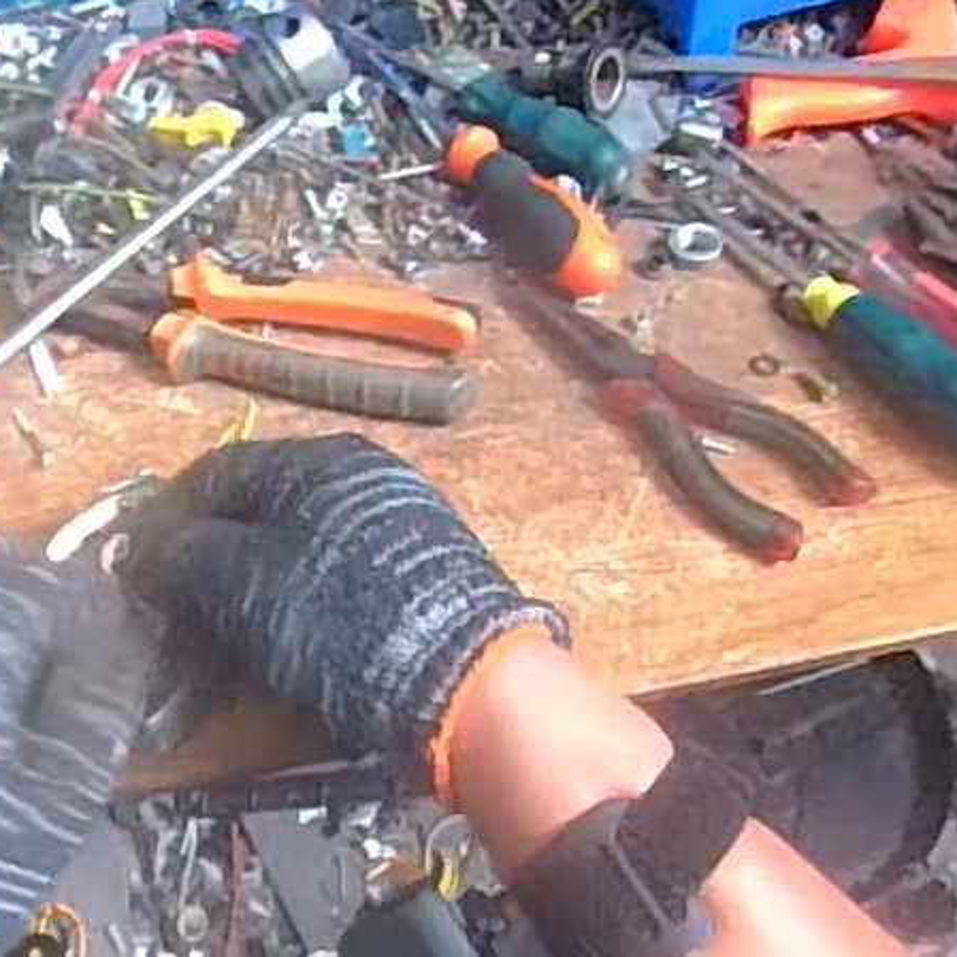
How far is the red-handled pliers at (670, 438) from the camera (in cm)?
46.4
